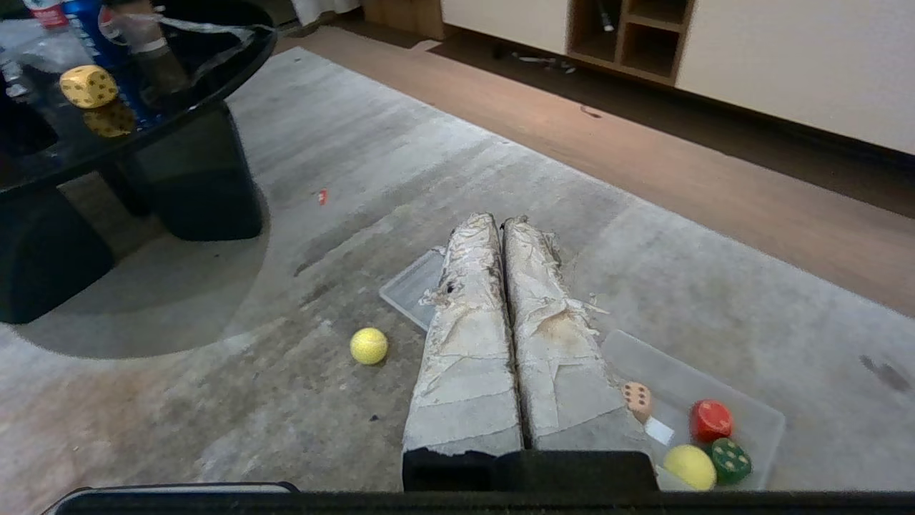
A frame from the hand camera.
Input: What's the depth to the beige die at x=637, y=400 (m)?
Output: About 0.702 meters.
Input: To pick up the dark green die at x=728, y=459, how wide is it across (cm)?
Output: 4.9 centimeters, roughly.
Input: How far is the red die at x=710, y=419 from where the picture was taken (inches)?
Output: It's about 26.4 inches away.
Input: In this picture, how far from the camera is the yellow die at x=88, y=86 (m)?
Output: I'd say 0.704 meters.
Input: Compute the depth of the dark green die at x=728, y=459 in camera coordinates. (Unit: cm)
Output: Its depth is about 62.7 centimeters.
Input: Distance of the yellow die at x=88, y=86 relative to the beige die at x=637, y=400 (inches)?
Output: Roughly 38.4 inches in a straight line.
